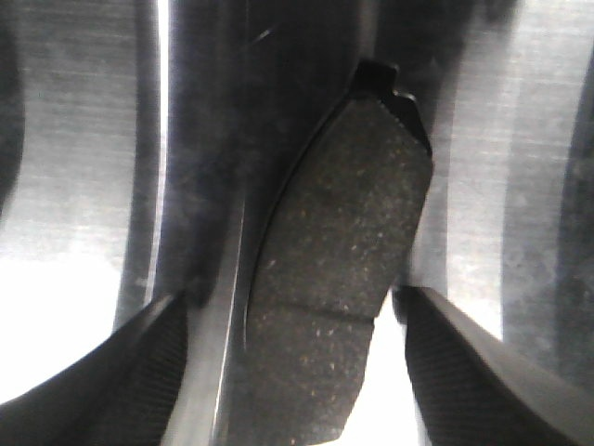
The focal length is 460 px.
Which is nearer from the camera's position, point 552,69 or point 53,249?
point 552,69

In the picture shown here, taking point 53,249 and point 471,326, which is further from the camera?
point 53,249

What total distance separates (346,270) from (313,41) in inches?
2.48

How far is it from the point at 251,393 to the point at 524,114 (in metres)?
0.114

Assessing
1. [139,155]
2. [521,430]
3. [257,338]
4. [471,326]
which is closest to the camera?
[521,430]

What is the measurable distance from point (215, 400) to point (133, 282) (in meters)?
0.053

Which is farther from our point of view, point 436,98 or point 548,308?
point 548,308

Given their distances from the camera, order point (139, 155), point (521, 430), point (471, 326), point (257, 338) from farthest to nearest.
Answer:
point (139, 155) > point (257, 338) > point (471, 326) > point (521, 430)

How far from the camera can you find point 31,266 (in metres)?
0.155

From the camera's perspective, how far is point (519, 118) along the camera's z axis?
13.0 centimetres

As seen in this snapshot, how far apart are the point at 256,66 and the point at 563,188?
96 millimetres

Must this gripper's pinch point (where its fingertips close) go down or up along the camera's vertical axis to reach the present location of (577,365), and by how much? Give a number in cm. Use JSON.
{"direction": "down", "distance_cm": 2.4}

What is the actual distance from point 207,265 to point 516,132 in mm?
102

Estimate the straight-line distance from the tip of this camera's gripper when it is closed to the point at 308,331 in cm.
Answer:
0.4

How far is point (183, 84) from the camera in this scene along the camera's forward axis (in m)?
0.134

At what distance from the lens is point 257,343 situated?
0.393 feet

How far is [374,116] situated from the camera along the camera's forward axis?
0.109 m

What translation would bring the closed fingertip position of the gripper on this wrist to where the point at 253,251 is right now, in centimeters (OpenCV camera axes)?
(-1.4, -1.6, 2.6)

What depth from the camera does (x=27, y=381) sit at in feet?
0.566

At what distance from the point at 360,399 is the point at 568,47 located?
121mm

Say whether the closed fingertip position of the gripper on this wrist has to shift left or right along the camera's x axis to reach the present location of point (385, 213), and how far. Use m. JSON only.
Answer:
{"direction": "right", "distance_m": 0.022}

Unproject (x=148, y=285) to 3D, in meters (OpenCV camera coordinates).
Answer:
(-0.049, 0.026, 0.155)

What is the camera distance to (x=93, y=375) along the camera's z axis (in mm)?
78

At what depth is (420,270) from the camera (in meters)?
0.146

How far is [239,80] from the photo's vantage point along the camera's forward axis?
132 mm

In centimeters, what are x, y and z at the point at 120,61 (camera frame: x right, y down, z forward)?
(-5.0, -4.1, 13.3)

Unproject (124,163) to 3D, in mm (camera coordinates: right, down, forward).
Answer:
(-53, -13, 142)
